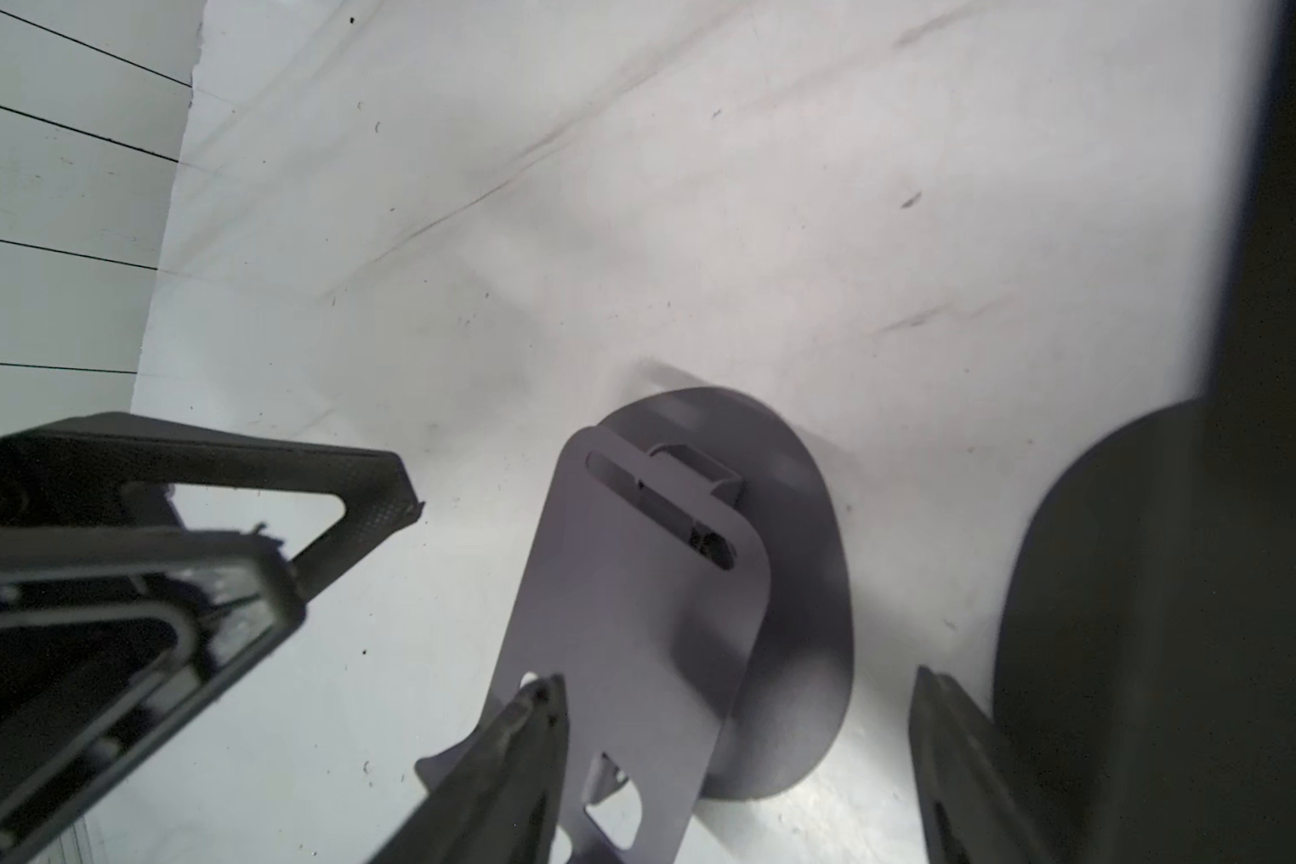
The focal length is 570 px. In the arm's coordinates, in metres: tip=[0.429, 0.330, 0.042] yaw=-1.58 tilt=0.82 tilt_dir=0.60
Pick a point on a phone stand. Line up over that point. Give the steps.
Phone stand: pixel (645, 625)
Going straight down, the gripper lands at: (794, 676)
Gap right in the image ≈ -0.023 m
Gap up in the image ≈ 0.009 m
Image right, in the arm's axes = (cos(yaw), sin(yaw)) = (cos(-1.58), sin(-1.58)) = (-0.009, -1.000)
Image up, in the arm's axes = (-sin(yaw), cos(yaw)) = (1.000, -0.009)
Move = gap right · image right + gap up · image up = -0.023 · (-0.009, -1.000) + 0.009 · (1.000, -0.009) = (0.009, 0.023) m
New position = tip + move = (0.429, 0.330) + (0.009, 0.023) = (0.438, 0.353) m
Distance to move = √(0.009² + 0.023²) = 0.025 m
Lined up to begin with (within 0.02 m)? 0.025 ≥ 0.02, so no
